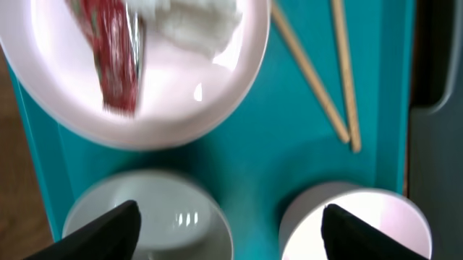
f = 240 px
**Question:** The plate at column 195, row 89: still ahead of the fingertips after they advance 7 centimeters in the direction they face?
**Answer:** yes

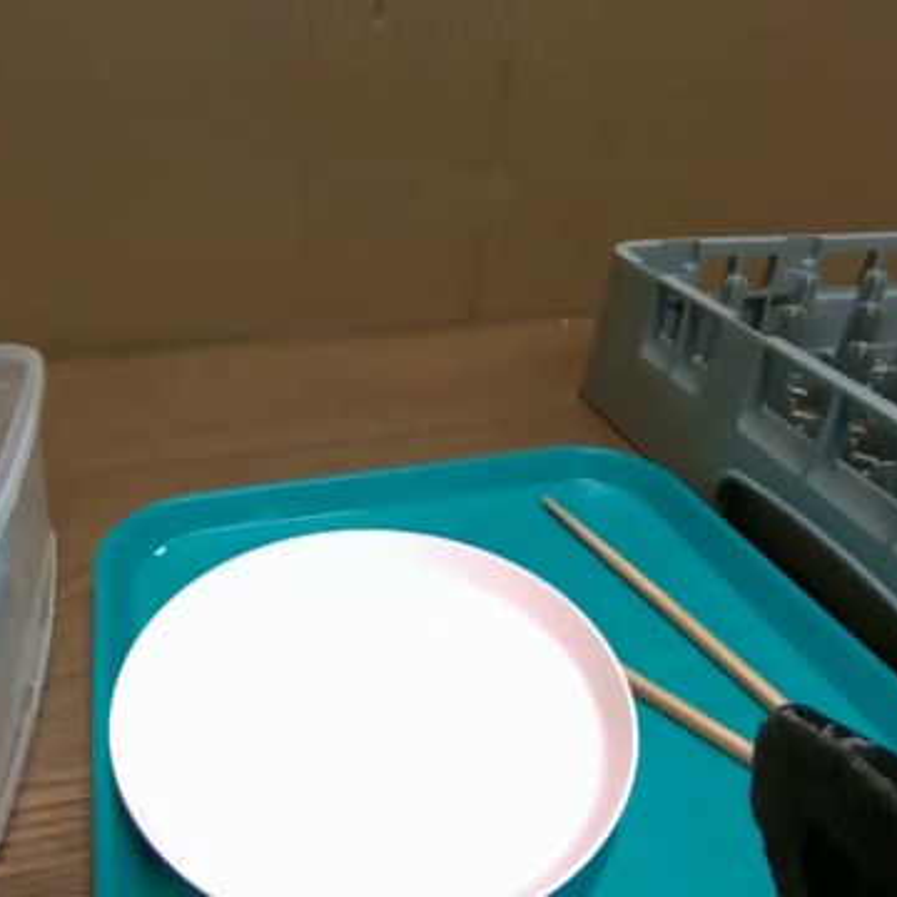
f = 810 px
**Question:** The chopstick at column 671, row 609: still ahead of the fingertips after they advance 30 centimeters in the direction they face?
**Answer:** no

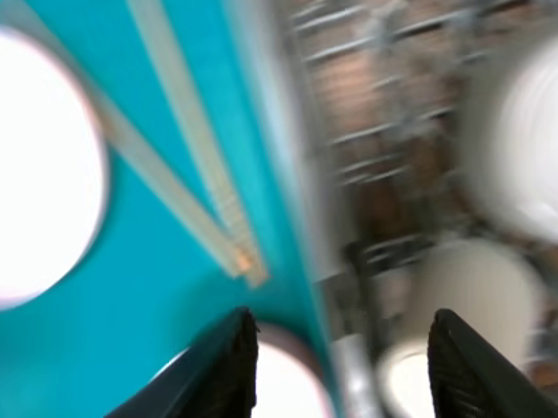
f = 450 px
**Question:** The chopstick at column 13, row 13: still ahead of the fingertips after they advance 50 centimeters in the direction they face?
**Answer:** no

